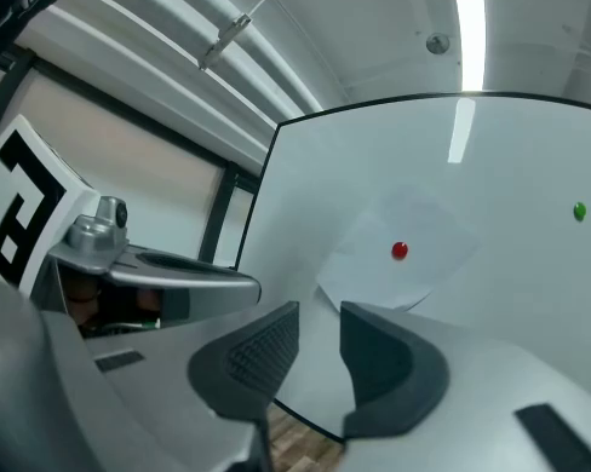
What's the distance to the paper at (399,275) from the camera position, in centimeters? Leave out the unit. 31.1
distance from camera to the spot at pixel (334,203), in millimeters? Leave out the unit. 427
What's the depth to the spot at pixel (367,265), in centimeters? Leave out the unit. 35.3
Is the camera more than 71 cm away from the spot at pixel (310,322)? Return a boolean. false
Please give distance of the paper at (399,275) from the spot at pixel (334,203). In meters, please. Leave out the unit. 0.218
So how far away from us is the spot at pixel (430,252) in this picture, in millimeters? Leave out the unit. 281
